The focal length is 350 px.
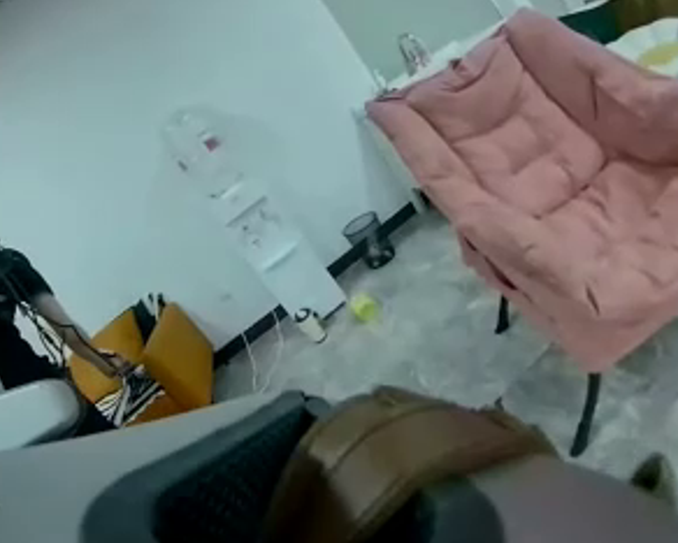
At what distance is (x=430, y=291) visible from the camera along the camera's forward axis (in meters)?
1.57

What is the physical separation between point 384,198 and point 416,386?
1.32 m

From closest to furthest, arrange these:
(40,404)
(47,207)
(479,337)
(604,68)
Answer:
(40,404)
(604,68)
(479,337)
(47,207)

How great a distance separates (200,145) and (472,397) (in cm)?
152.6

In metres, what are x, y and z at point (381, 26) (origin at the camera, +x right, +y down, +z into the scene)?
(0.319, -1.605, 1.985)

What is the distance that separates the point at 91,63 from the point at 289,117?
1.18m

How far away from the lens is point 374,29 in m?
1.97

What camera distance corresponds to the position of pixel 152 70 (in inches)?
61.38

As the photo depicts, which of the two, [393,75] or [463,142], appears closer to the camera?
[463,142]

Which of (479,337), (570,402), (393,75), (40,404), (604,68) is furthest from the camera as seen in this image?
(393,75)

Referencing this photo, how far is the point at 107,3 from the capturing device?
1.36 metres

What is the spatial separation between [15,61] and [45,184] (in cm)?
76.5

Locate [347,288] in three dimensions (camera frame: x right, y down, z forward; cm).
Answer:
(4.8, 10.2, 203.1)

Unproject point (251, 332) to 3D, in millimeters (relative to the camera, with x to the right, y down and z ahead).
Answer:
(-523, 381, 2081)

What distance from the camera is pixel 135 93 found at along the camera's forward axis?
156.2 centimetres

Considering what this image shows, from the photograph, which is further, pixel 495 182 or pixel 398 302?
pixel 398 302

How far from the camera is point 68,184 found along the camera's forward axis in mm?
1556

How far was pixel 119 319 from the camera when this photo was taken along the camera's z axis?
1.77 metres

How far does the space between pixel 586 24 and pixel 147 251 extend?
309.6 cm

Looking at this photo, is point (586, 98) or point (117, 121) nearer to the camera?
point (586, 98)

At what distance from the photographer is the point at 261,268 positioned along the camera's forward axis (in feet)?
5.49

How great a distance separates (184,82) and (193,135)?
1.464 feet

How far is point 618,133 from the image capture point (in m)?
0.70
